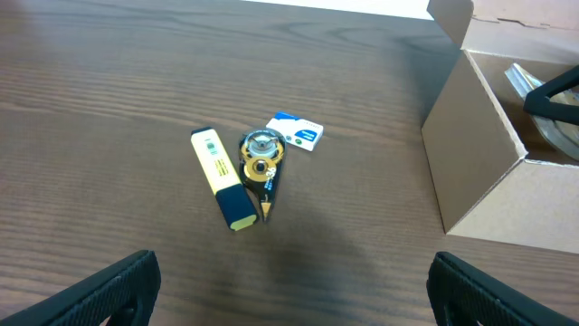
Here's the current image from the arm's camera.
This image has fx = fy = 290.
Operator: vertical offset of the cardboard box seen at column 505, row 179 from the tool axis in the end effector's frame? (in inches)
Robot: down 0.8 inches
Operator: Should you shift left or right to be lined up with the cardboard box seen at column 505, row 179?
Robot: right
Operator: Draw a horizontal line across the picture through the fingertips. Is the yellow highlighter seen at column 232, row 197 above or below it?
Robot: above
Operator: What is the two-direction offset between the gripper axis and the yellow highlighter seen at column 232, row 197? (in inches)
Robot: left 1.9 inches, down 2.3 inches
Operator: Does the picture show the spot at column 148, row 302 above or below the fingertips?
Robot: below
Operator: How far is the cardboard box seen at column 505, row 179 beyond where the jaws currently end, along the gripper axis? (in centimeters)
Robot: 9.6 centimeters
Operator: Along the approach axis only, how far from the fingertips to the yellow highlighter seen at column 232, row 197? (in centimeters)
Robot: 13.3 centimeters
